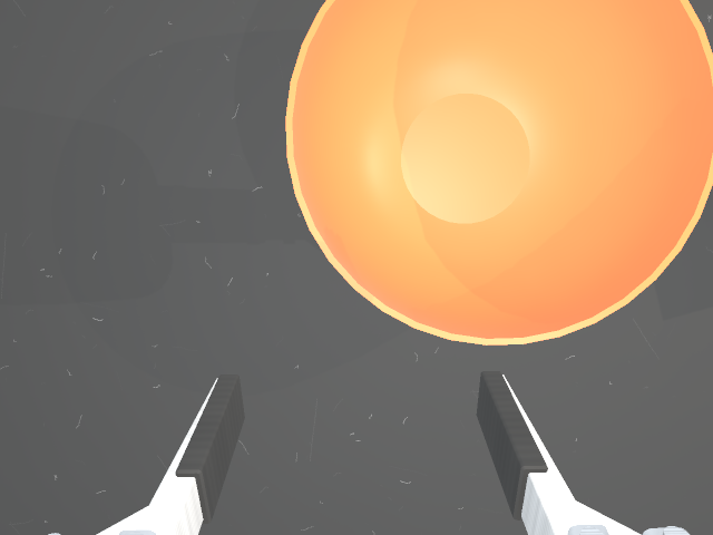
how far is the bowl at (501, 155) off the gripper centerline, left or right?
right by 8.6 cm

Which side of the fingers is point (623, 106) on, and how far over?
right by 14.0 cm

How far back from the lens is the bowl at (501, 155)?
~27.6 cm

